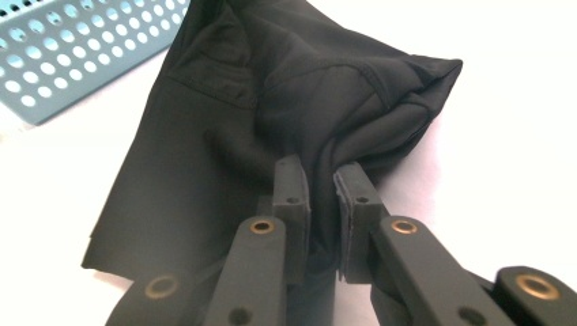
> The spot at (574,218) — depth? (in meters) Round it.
Around 0.14 meters
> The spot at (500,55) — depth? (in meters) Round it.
Around 0.22 meters
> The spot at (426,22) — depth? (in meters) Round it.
Around 0.27 meters
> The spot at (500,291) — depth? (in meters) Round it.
Around 0.05 meters
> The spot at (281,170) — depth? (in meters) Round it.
Around 0.10 meters
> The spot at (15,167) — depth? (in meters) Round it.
Around 0.24 meters
